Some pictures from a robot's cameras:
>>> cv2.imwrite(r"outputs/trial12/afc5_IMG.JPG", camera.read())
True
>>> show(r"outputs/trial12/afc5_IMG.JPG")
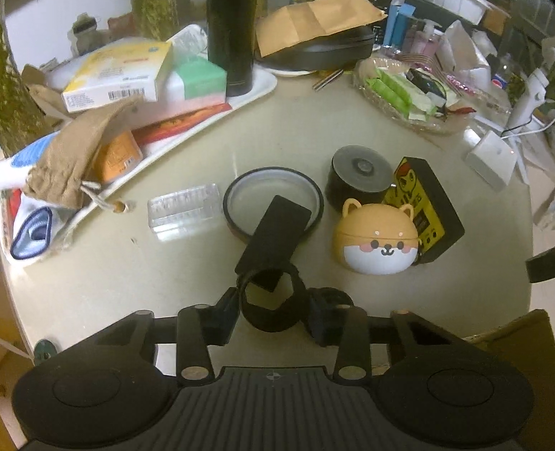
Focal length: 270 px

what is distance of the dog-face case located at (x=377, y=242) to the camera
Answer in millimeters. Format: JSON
{"estimate_mm": 177}
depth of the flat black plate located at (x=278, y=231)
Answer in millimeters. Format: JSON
{"estimate_mm": 196}
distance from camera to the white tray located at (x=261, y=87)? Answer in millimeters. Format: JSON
{"estimate_mm": 346}
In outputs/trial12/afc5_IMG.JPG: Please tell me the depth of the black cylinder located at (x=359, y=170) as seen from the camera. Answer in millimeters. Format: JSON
{"estimate_mm": 222}
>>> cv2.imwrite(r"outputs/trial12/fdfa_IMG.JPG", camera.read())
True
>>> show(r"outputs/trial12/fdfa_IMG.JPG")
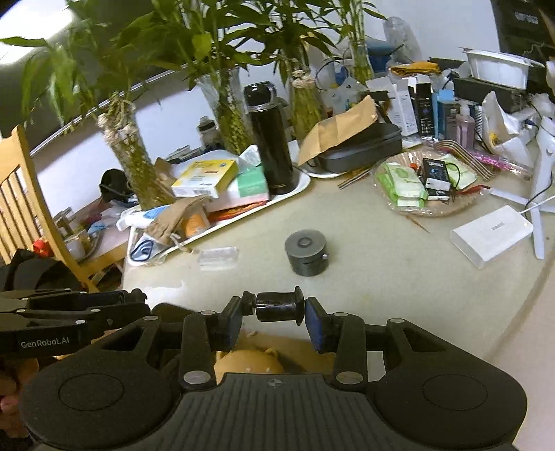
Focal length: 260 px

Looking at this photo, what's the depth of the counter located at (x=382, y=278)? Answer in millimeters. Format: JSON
{"estimate_mm": 329}
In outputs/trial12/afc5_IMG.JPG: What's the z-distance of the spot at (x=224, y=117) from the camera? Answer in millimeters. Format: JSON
{"estimate_mm": 315}
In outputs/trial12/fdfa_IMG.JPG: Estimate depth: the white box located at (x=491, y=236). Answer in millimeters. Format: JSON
{"estimate_mm": 286}
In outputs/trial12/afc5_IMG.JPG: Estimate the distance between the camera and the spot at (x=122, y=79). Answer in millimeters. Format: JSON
{"estimate_mm": 202}
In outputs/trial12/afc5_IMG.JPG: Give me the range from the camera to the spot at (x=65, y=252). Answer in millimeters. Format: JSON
{"estimate_mm": 196}
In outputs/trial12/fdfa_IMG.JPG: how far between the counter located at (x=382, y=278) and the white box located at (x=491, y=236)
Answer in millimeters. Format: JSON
{"estimate_mm": 191}
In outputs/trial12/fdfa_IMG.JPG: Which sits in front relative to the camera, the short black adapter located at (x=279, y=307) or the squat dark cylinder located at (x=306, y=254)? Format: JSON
{"estimate": "short black adapter"}
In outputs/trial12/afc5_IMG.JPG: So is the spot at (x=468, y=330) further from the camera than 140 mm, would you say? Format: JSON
{"estimate": true}
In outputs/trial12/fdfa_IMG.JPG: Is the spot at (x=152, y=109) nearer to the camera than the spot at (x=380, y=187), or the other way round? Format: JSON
{"estimate": "spot at (x=380, y=187)"}
